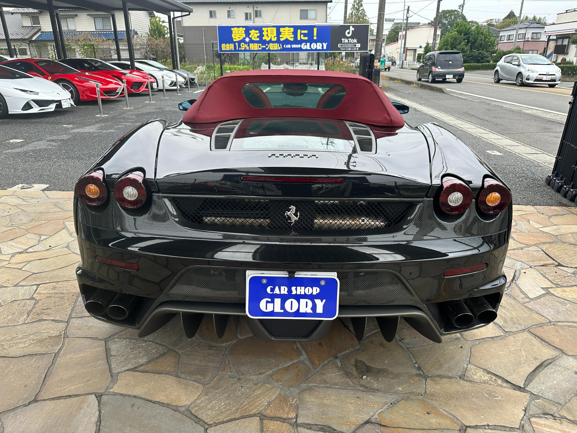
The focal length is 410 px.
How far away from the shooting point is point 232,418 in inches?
63.4

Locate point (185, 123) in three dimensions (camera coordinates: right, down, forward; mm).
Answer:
(-567, -510, 2242)

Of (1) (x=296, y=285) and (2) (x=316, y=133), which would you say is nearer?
(1) (x=296, y=285)

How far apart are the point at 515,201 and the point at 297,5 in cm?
4116

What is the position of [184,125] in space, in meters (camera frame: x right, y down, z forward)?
(-0.56, -0.49, 2.20)

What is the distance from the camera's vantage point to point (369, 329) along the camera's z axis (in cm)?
216

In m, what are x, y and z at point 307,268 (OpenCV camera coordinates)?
(0.07, 0.19, 1.50)

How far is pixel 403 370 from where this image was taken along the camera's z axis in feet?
6.18

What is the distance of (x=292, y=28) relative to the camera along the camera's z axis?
747 inches

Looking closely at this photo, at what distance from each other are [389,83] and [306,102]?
2143 centimetres

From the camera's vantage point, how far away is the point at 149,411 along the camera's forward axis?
163cm

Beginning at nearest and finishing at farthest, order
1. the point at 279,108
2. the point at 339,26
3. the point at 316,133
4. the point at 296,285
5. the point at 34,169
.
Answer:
the point at 296,285 < the point at 316,133 < the point at 279,108 < the point at 34,169 < the point at 339,26

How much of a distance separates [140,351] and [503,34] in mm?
87742

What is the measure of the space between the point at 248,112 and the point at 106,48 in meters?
38.8

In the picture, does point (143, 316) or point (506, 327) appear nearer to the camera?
point (143, 316)

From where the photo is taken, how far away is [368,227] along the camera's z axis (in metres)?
1.60

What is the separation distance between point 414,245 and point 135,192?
108 centimetres

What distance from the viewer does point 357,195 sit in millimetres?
1527

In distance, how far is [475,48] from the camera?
43.4 meters

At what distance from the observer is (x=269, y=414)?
1.63m

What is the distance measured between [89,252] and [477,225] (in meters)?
1.56

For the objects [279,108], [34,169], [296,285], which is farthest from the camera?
[34,169]
